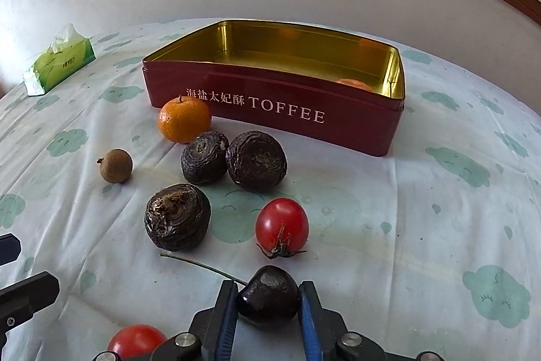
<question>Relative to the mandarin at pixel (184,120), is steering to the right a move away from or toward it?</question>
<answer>away from</answer>
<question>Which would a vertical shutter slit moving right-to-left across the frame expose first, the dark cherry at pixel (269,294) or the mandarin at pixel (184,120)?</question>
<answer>the dark cherry</answer>
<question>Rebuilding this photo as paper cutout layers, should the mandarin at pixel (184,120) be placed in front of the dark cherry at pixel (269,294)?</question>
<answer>no</answer>
